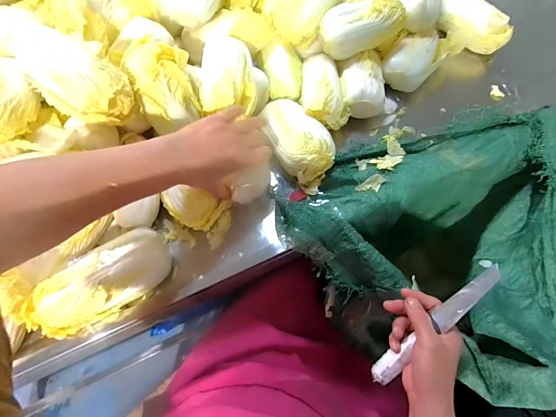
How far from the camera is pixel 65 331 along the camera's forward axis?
38.0cm

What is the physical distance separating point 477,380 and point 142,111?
578 millimetres

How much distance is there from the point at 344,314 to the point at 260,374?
0.553 feet

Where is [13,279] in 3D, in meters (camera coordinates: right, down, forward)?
(-0.286, 0.077, 0.348)

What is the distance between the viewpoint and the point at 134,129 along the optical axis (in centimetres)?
44.7

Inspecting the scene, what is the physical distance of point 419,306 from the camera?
38.6 centimetres

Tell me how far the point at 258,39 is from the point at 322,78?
4.64 inches

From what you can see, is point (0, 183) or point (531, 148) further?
point (531, 148)

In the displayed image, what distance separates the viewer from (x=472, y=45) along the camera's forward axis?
0.55 meters

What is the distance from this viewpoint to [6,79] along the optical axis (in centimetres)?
36.0

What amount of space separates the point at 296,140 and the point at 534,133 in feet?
1.23

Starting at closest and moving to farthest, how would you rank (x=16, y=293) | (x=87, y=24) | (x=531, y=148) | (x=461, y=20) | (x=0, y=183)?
1. (x=0, y=183)
2. (x=16, y=293)
3. (x=87, y=24)
4. (x=531, y=148)
5. (x=461, y=20)

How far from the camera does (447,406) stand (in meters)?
0.34

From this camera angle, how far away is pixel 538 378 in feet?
1.26

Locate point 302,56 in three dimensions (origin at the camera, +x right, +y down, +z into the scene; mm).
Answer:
(43, -259, 527)

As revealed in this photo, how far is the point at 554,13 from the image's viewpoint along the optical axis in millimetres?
878

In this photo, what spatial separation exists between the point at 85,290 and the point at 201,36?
0.38 m

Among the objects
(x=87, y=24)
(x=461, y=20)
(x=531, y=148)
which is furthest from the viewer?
(x=461, y=20)

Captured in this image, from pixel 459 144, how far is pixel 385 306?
0.910 feet

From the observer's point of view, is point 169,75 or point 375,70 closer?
point 169,75

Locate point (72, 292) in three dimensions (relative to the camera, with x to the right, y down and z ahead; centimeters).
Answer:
(-23.3, 9.5, 36.4)

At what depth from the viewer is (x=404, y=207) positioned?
18.54 inches

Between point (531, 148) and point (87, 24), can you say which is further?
point (531, 148)
